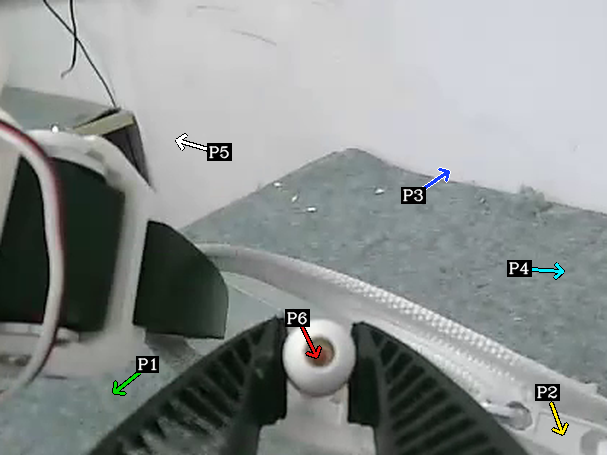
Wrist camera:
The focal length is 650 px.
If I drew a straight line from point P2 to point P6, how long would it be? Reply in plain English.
Approximately 8.7 centimetres.

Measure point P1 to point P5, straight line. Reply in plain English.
Around 68.6 centimetres, point to point.

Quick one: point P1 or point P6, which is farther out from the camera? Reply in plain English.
Point P1, I'd say.

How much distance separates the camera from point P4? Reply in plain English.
Around 40.9 centimetres.

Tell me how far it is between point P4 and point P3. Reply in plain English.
Around 20.2 centimetres, point to point.

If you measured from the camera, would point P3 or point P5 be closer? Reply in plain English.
Point P3 is closer.

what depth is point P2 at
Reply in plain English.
17.1 centimetres or so.

